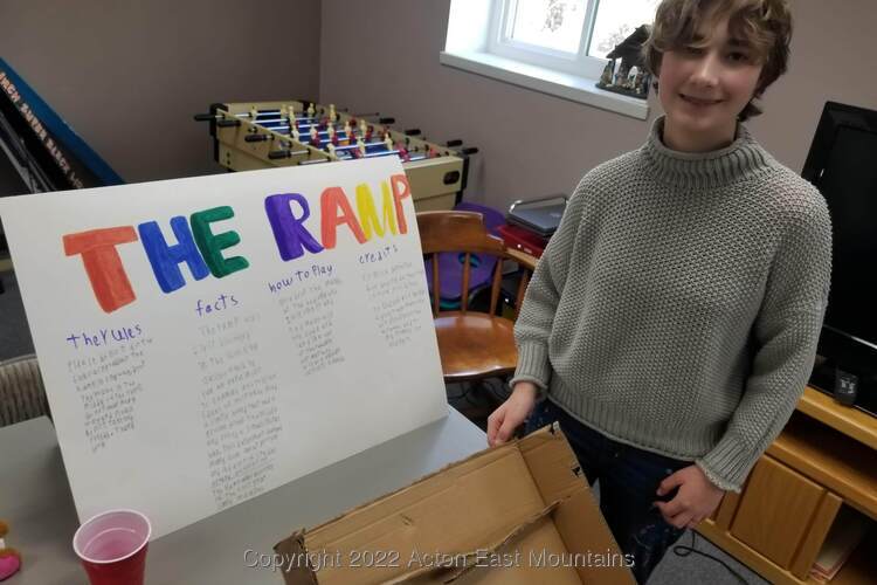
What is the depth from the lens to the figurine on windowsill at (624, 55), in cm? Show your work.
Edges: (642, 24), (642, 98)
True span across the view: about 27.1 cm
Span in the image = 98 - 24 = 74 px
Focal length: about 660 px
Depth = focal length * true span / span in the image = 660 * 27.1 / 74 = 241.7 cm
